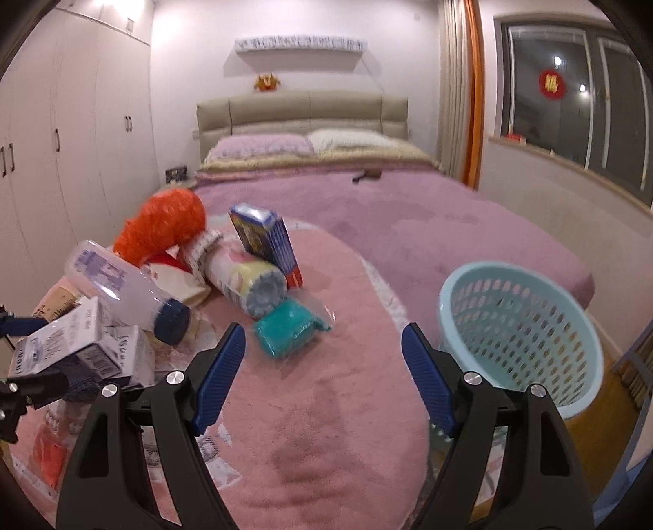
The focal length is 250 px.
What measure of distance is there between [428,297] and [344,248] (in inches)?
12.04

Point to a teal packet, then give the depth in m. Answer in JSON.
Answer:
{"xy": [287, 330], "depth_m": 0.182}

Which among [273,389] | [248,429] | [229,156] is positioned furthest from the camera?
[229,156]

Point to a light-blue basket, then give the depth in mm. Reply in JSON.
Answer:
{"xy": [518, 334], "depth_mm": 330}

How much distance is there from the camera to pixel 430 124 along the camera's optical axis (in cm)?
224.4

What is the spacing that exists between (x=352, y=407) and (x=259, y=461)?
0.075 metres

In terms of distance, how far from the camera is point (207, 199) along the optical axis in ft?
3.780

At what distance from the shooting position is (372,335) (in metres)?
0.210

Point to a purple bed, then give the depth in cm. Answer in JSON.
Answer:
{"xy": [408, 228], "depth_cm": 82.6}

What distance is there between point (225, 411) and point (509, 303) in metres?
0.412

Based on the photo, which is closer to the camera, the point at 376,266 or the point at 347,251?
the point at 347,251

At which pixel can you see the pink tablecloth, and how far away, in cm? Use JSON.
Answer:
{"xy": [327, 448], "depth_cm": 13.1}

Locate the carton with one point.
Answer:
(69, 343)

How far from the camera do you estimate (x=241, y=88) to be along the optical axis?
1730mm

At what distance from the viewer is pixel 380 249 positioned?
710 millimetres

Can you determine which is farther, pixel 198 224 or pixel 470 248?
pixel 470 248

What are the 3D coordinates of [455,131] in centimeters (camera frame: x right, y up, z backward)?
(124.7, 129.9, -194.6)

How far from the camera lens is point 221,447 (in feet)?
0.416

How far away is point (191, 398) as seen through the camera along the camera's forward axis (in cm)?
6.1

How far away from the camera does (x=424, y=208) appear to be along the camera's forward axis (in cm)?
101.0

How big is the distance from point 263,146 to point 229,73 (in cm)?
101.5

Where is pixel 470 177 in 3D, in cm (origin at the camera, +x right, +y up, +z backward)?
(135.6, 82.5, -197.7)
